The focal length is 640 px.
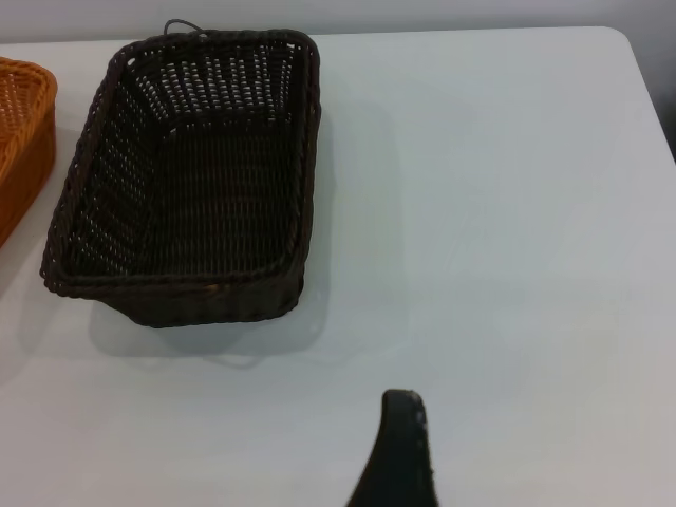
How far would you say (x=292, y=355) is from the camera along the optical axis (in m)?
0.511

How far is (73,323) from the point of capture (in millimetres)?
538

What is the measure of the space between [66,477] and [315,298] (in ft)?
0.749

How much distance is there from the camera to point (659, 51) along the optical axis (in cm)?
78.6

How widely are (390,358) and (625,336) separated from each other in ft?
0.605

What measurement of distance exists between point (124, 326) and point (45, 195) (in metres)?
0.182

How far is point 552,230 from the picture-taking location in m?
0.565

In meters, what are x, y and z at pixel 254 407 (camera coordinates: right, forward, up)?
(-0.059, 0.489, -0.113)

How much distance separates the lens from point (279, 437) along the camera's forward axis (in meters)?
0.474

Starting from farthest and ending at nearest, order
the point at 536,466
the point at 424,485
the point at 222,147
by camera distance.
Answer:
the point at 222,147 → the point at 536,466 → the point at 424,485

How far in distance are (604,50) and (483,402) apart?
16.96 inches

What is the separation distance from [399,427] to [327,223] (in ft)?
1.572

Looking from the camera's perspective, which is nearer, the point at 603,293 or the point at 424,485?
the point at 424,485

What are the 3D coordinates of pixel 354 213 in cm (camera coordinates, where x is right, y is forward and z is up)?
(2.0, 58.7, 4.1)

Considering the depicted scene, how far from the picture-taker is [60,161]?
2.170 ft

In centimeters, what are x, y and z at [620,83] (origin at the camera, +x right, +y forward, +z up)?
(29.4, 66.3, 17.9)

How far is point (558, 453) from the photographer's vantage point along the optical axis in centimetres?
45.8

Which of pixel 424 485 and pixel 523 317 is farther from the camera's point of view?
pixel 523 317

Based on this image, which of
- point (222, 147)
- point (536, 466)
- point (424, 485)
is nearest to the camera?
point (424, 485)

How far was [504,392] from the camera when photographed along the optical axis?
485 millimetres

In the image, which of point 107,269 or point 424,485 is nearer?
point 424,485

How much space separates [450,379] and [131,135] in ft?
1.191

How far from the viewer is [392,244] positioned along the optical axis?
0.566 m
